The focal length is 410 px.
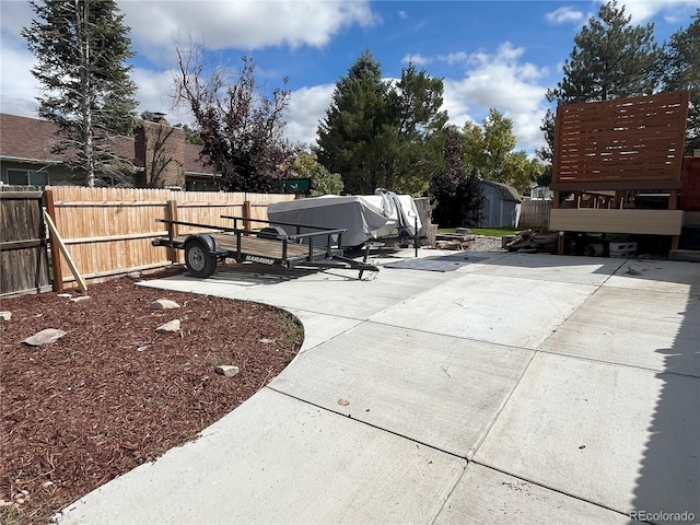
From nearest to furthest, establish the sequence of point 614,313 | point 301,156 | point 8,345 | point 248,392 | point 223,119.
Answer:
point 248,392
point 8,345
point 614,313
point 223,119
point 301,156

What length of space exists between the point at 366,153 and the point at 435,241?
21.9 ft

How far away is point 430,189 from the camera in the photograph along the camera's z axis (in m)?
26.7

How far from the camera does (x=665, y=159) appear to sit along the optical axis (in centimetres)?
1068

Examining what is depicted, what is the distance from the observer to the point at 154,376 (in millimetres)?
3680

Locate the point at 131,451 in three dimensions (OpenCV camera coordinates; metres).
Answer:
(-1.41, 1.22, 2.67)

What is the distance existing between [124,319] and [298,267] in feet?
11.8

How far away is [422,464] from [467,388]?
111 cm

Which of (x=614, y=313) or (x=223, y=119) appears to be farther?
(x=223, y=119)

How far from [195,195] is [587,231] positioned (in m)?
10.6

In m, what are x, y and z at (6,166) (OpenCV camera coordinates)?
(-13.50, -3.76, 16.25)

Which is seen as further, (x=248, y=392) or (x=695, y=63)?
(x=695, y=63)

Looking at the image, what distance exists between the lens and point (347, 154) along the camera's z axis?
63.1ft

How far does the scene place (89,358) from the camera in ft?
13.3

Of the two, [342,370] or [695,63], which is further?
[695,63]

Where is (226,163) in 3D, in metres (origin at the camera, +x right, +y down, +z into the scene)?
(-4.80, -3.86, 16.14)

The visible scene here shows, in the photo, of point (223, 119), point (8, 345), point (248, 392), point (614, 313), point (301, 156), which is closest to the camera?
point (248, 392)

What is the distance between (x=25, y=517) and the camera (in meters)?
2.13

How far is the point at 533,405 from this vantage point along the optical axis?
10.6 feet

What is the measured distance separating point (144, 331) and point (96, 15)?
1718 cm

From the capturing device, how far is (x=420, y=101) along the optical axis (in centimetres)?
1994

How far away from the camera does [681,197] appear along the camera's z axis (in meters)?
12.6

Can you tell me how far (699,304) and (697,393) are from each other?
3.61 metres
